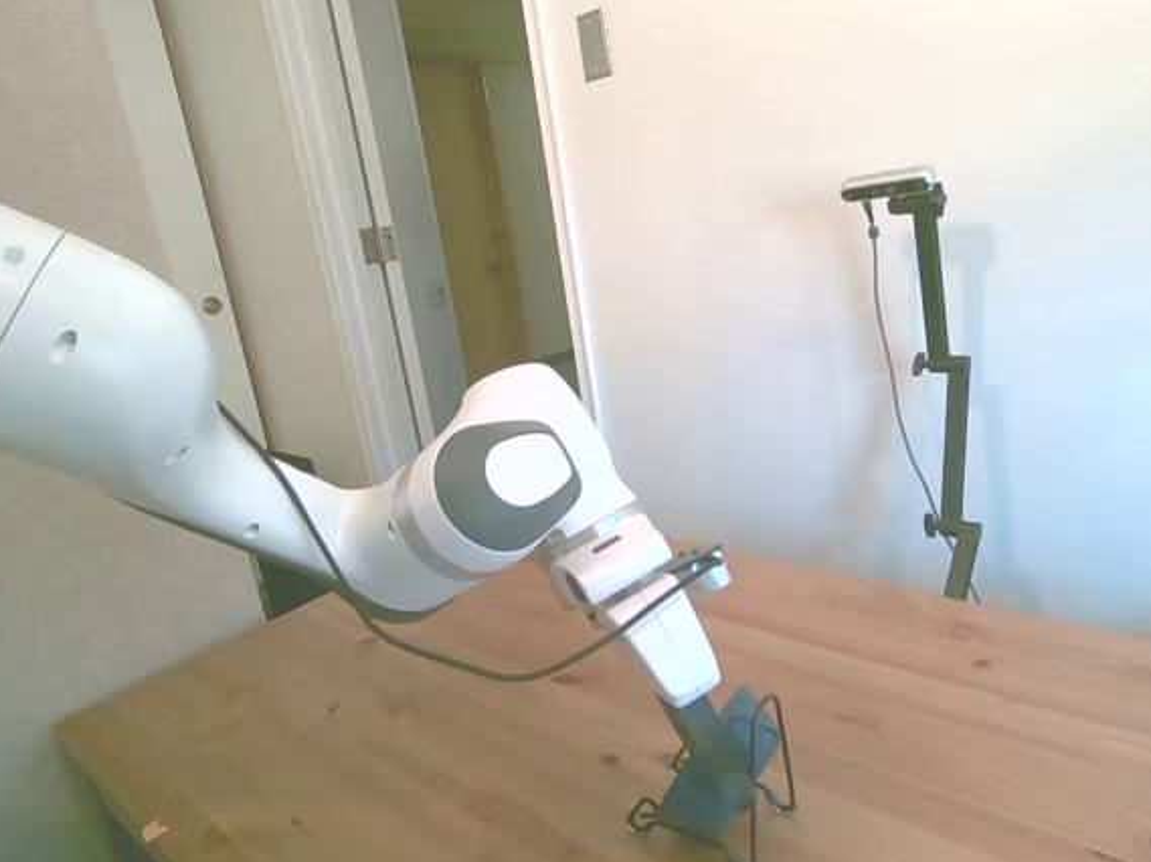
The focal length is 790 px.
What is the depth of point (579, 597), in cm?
54.0
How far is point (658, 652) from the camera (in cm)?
48.7
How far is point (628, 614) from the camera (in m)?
0.495
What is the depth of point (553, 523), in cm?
51.1
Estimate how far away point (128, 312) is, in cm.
37.2
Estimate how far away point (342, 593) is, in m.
0.547
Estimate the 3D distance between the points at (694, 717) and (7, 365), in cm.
42.7
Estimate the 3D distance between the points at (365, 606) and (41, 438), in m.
0.237
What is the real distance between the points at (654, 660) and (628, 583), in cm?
5.0
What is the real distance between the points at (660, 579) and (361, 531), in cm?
20.4
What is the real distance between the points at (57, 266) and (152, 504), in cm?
14.6
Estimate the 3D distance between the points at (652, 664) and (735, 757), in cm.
11.0
